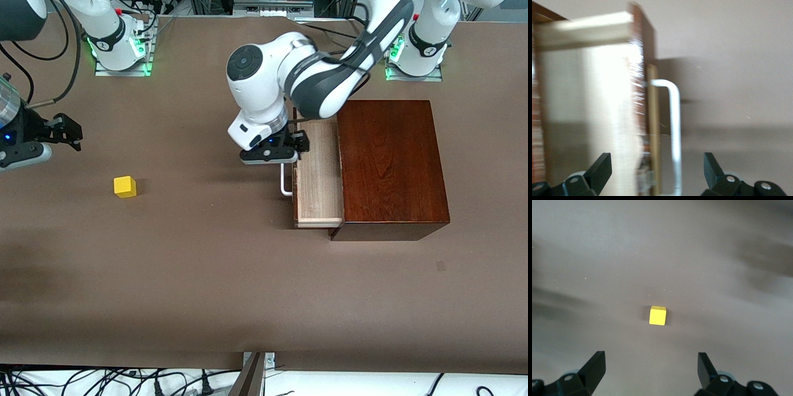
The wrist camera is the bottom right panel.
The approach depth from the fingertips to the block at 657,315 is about 33 centimetres.
